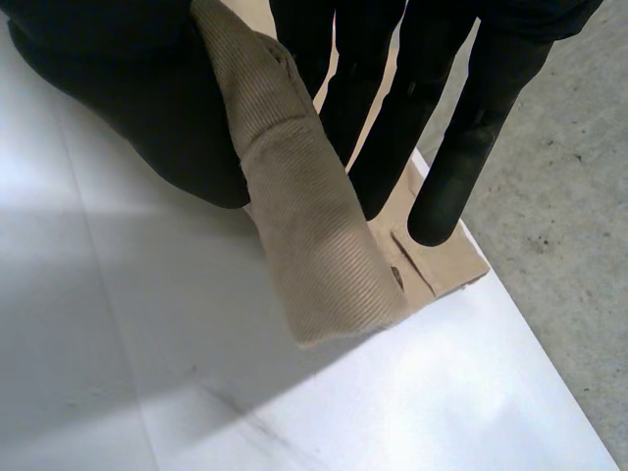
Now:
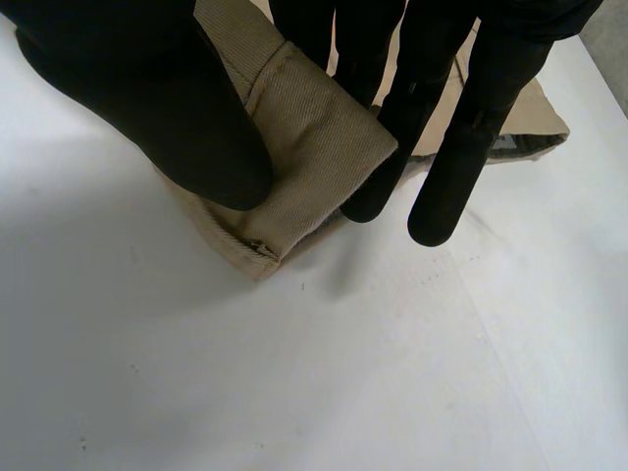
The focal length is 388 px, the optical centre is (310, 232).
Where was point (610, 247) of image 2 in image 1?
[477, 417]
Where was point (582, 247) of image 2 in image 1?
[442, 430]
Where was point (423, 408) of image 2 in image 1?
out of view
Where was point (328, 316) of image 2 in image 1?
out of view
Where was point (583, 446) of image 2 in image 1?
out of view
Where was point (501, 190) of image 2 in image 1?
[320, 363]
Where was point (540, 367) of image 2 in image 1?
out of view
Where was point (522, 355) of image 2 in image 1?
out of view
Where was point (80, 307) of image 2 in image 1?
out of view
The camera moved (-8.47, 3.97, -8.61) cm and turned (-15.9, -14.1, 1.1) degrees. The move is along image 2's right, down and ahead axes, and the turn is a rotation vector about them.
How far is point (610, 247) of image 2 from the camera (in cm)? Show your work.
Match in image 1: (477, 417)
Lens distortion: small
Without the rotation = (477, 417) rotated by (15.9, 14.1, -1.1) degrees = (586, 310)
Parallax in y = 310 - 247 = 63 px
Pixels from centre = 310 - 232 = 78 px
Depth = (focal length × move down - pixels from centre × move ahead) / parallax = (388 × 3.97 - 78 × (-8.61)) / 63 = (1540.36 - (-671.58)) / 63 = 2211.94 / 63 = 35.1 cm
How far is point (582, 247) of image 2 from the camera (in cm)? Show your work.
Match in image 1: (442, 430)
Lens distortion: small
Without the rotation = (442, 430) rotated by (15.9, 14.1, -1.1) degrees = (544, 319)
Parallax in y = 319 - 247 = 72 px
Pixels from centre = 319 - 232 = 87 px
Depth = (focal length × move down - pixels from centre × move ahead) / parallax = (388 × 3.97 - 87 × (-8.61)) / 72 = (1540.36 - (-749.07)) / 72 = 2289.43 / 72 = 31.8 cm
